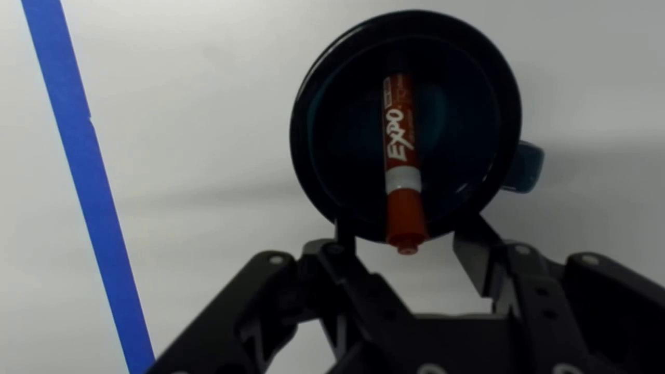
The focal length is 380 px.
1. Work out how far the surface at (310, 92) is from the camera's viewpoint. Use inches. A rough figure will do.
Roughly 6 inches
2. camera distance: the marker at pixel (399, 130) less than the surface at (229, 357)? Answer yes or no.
No
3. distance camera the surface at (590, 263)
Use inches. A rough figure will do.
Roughly 5 inches
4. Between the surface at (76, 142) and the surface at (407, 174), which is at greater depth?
The surface at (76, 142)
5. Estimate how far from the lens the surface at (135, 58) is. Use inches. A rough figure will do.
Roughly 9 inches
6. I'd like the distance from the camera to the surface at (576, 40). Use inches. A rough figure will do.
Roughly 10 inches
